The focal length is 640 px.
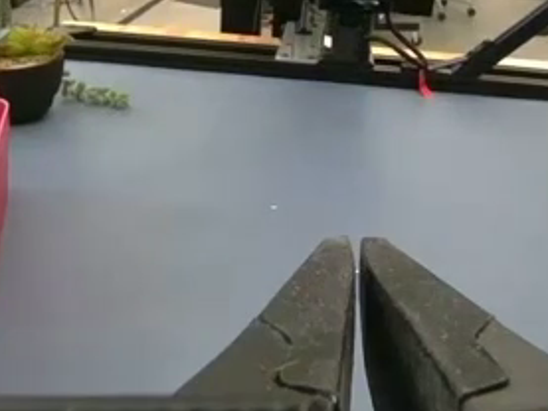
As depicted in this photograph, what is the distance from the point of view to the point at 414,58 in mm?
759

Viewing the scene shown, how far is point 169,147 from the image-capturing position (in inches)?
22.24

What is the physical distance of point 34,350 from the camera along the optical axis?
0.337 meters

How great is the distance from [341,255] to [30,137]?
1.715 ft

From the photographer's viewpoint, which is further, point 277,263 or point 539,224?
point 539,224

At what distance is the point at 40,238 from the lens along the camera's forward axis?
0.429 m

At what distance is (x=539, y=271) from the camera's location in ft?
1.400

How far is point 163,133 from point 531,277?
1.116ft

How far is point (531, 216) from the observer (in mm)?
493

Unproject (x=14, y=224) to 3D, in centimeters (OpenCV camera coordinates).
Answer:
(-17.6, 1.2, 44.3)

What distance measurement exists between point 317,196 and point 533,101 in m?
0.369

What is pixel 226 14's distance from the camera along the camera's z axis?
1178 mm

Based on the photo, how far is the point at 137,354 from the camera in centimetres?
33.6

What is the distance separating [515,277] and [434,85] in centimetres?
38.3

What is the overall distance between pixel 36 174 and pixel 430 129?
14.63 inches

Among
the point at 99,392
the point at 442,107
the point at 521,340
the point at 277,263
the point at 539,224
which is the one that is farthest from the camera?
the point at 442,107

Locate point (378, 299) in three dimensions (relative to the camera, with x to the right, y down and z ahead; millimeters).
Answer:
(14, 13, 87)

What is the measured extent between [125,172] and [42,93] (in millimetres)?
136

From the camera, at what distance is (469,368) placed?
0.209 feet

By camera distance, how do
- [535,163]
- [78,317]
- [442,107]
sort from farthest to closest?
[442,107]
[535,163]
[78,317]

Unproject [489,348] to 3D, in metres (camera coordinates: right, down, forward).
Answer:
(0.023, 0.015, 0.068)

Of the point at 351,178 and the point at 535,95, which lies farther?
the point at 535,95

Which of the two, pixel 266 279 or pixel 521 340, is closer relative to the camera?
pixel 521 340
